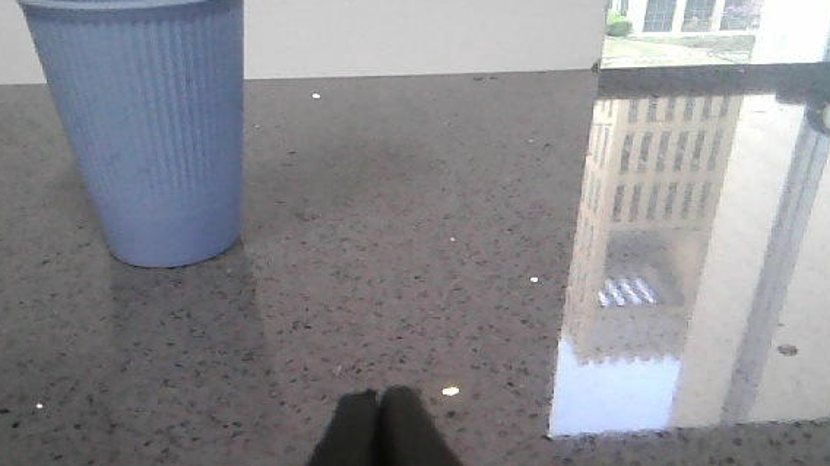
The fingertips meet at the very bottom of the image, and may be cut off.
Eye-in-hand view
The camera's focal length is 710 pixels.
**how far is the light-blue ribbed cup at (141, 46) in front of gripper along the direction its pointing
In m, please. Just the number.**
0.155

**Which side of the fingers is the light-blue ribbed cup on, and how far over? In m, please. Just the number. Use signs: + is right.**
-0.081

**Looking at the wrist camera feed, what's the up/down separation between the light-blue ribbed cup and the gripper's pointing line? In m, please. Just the number. Use signs: + is up.**
+0.050

